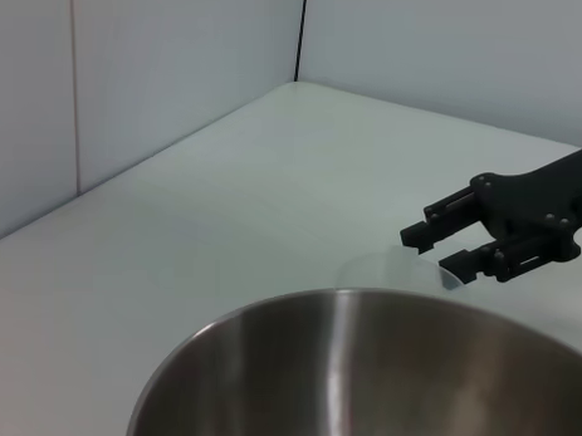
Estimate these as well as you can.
[INFO] nearer to lens (point (264, 209) / point (469, 327)): Point (469, 327).
[INFO] the bowl at (391, 426) depth estimate: 37.0 centimeters.
[INFO] point (553, 424) depth: 35.3 centimeters.
[INFO] farther of point (118, 238) and point (460, 392): Point (118, 238).
